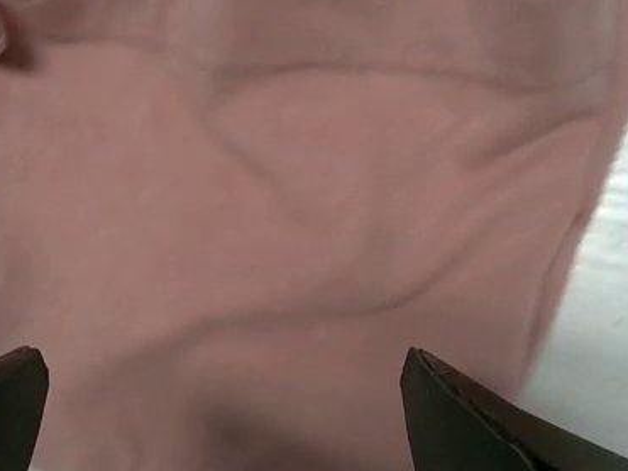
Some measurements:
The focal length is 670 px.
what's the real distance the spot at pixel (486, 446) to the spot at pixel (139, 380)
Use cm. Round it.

Roughly 17 centimeters.

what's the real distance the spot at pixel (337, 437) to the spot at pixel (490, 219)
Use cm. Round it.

Roughly 9 centimeters.

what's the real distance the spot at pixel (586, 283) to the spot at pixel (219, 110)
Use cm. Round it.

Roughly 13 centimeters.

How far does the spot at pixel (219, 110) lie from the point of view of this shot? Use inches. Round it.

Roughly 9 inches.

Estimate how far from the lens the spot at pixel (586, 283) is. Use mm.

Roughly 209 millimeters.

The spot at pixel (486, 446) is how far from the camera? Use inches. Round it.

Roughly 4 inches.

